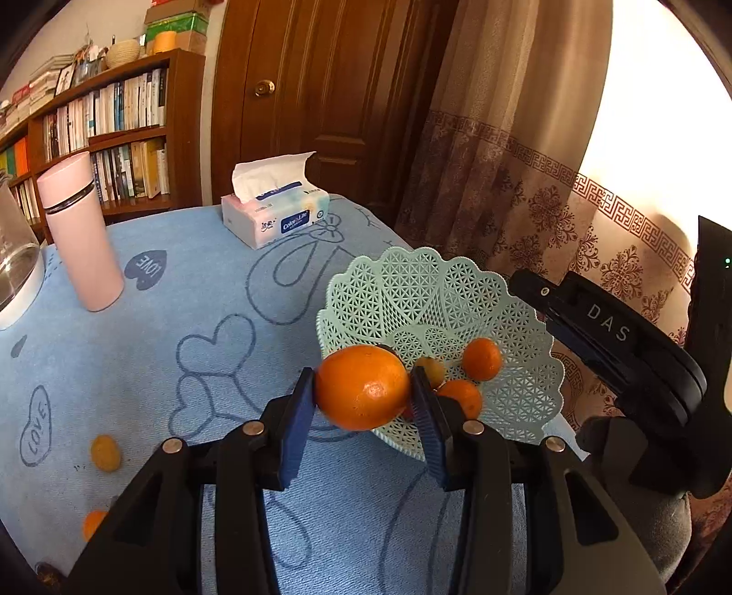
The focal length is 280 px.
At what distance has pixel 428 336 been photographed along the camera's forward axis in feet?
0.894

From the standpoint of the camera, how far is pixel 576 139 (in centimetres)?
48.8

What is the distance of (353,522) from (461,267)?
0.257 m

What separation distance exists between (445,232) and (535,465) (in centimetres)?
82.4

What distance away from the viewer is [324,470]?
6.52 inches

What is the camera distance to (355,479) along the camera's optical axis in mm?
165

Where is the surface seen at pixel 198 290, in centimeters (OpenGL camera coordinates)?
(-17.3, 1.1, -25.8)

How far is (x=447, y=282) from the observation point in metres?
0.292

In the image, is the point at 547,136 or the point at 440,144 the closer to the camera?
the point at 547,136

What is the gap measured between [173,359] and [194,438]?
0.075 m

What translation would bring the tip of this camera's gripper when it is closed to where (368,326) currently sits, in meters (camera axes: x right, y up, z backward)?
(0.005, 0.012, -0.128)

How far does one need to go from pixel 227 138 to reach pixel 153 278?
2.910 ft

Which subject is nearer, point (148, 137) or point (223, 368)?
point (223, 368)

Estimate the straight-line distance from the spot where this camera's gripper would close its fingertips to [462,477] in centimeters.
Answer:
7.4

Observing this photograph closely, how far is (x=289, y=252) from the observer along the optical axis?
33.1cm

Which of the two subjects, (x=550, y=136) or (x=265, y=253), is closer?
(x=265, y=253)

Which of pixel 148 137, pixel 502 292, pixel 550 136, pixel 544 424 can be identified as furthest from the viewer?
pixel 148 137

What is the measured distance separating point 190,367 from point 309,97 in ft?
3.321

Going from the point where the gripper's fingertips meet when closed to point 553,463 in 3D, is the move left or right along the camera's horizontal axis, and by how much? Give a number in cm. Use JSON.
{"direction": "right", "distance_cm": 5.3}

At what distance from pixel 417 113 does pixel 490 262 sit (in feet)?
2.093

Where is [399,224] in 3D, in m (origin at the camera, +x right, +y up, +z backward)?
(0.137, 0.295, -1.036)

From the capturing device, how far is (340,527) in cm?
13.7

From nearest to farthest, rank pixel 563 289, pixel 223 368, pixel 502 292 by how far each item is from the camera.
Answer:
pixel 563 289 < pixel 223 368 < pixel 502 292

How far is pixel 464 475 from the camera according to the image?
0.205 feet

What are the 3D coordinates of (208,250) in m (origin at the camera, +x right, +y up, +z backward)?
(-0.193, 0.064, -0.311)

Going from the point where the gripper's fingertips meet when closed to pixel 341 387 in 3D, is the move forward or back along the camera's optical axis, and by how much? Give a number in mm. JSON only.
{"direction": "back", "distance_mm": 25}

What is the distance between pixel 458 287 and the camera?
29.1 cm
